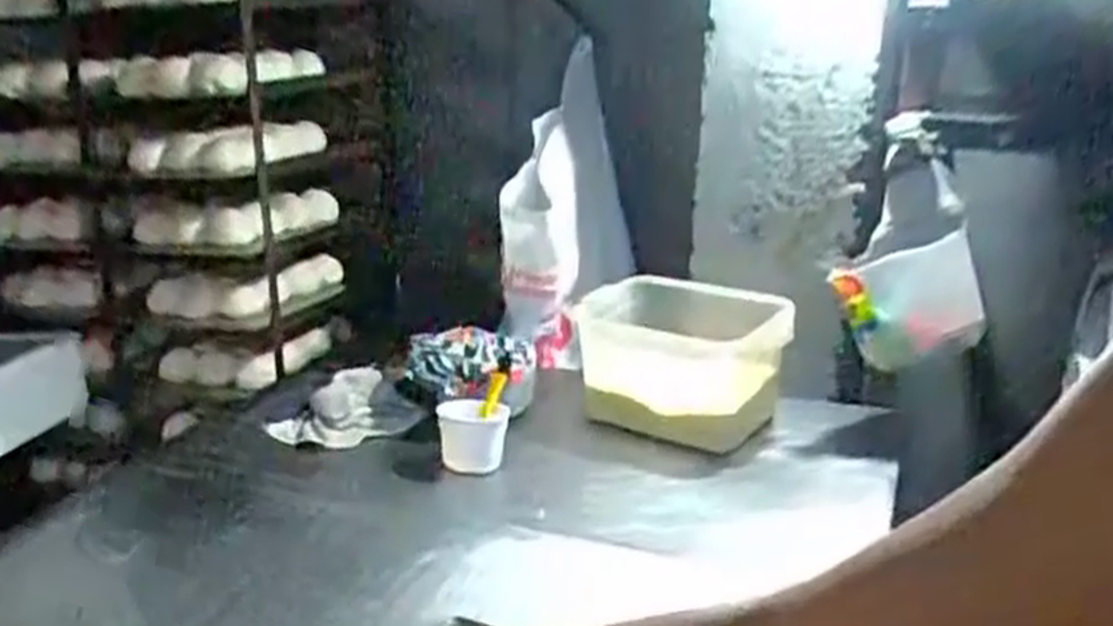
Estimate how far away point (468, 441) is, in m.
1.355
